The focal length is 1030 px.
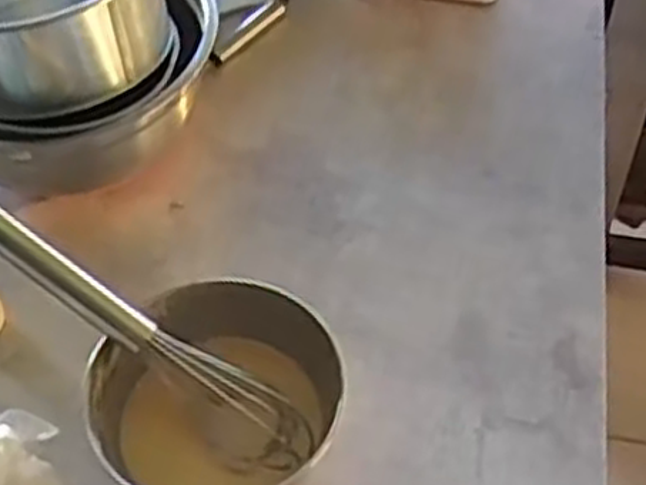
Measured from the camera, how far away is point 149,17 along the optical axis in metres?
0.758

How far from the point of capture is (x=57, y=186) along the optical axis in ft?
2.503

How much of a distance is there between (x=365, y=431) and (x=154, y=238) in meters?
0.234

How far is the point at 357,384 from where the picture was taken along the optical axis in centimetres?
71.6

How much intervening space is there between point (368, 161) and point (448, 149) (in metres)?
0.068

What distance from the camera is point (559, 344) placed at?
748mm

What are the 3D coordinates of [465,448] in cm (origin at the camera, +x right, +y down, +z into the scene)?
(9.4, 13.7, 69.0)

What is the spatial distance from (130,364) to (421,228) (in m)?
0.270

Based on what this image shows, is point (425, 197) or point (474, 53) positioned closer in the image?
point (425, 197)

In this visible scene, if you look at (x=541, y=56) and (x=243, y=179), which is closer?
(x=243, y=179)

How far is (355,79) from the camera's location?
0.904 metres

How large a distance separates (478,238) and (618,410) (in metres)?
0.863

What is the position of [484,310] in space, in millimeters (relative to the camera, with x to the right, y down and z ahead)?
(118, 50, 761)

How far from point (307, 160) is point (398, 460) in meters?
0.278

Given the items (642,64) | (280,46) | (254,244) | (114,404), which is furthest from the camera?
(642,64)

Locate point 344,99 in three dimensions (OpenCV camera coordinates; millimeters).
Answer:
(18, -124, 884)

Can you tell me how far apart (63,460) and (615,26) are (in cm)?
82.0

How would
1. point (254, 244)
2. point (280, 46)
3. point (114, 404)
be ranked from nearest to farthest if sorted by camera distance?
1. point (114, 404)
2. point (254, 244)
3. point (280, 46)

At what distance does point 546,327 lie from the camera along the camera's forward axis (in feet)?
2.485

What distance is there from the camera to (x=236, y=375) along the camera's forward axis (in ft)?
2.157

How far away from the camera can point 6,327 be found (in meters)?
0.744

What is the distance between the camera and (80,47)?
0.729m

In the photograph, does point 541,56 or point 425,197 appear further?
point 541,56
